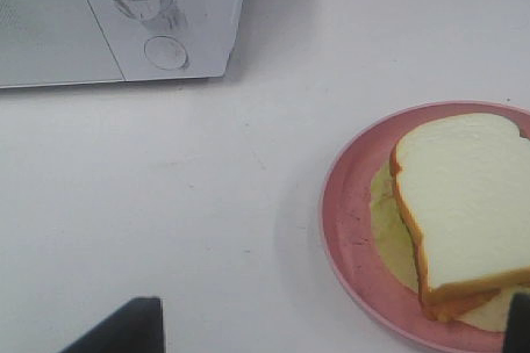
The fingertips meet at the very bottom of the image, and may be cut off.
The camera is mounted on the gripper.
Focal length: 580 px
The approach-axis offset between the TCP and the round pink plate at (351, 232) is 28 centimetres.
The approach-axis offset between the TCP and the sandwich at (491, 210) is 24 centimetres.
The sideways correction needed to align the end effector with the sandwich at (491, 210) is 11 centimetres to the right.
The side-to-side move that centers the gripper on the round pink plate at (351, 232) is 2 centimetres to the right.
